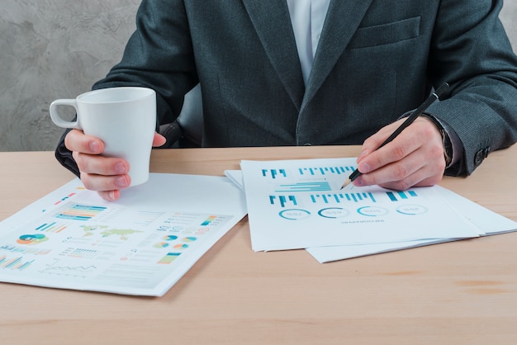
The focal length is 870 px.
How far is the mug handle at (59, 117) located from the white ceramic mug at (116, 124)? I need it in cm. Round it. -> 9 centimeters
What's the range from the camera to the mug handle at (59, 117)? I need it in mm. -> 933 millimeters
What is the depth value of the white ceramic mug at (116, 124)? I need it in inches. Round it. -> 35 inches
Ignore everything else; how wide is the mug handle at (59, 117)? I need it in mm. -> 28 millimeters
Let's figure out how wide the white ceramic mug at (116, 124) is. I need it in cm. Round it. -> 8 centimeters
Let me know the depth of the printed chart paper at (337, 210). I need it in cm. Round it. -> 87 centimeters
